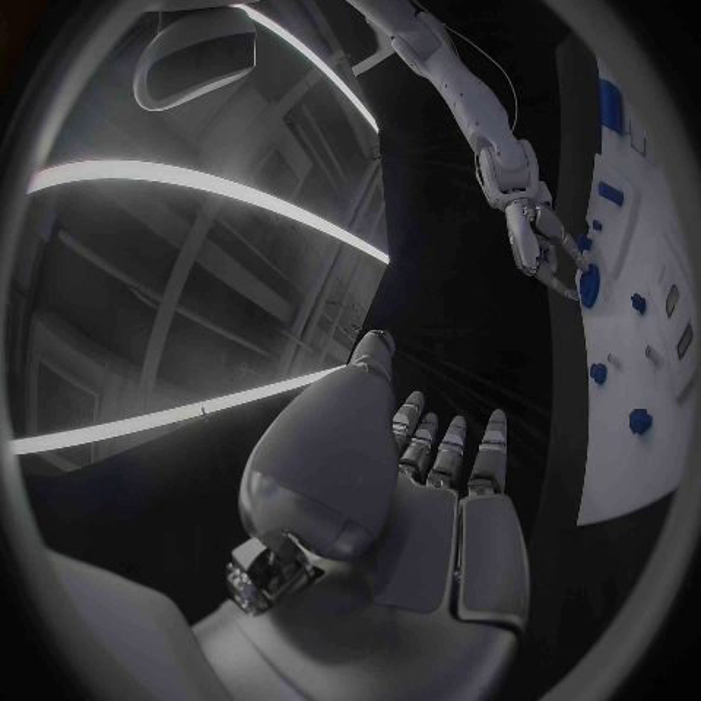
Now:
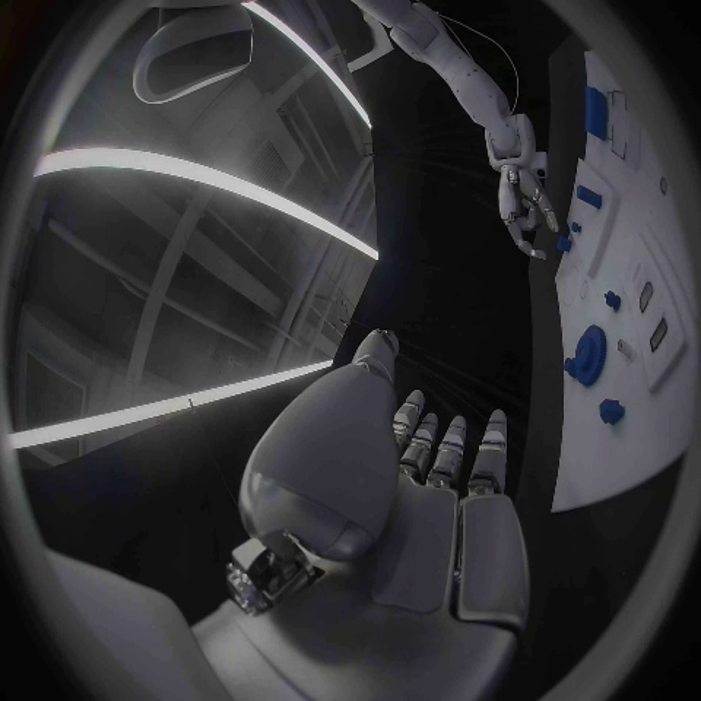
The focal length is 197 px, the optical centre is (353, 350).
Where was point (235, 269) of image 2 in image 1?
[246, 277]
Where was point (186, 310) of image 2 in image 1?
[197, 318]
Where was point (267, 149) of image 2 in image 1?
[275, 157]
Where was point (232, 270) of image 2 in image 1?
[243, 278]
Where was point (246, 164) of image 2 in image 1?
[254, 172]
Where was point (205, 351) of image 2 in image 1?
[217, 358]
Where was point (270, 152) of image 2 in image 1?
[278, 160]
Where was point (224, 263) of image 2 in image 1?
[235, 271]
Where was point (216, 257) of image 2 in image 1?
[227, 265]
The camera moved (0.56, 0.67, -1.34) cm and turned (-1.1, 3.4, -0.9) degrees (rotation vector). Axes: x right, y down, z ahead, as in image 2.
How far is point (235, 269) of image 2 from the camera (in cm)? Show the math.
Match in image 1: (246, 277)
Lens distortion: too large to triangulate
Depth ~ 202.5 cm
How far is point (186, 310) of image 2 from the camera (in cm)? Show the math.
Match in image 1: (197, 318)
Lens distortion: too large to triangulate
Depth ~ 169.1 cm
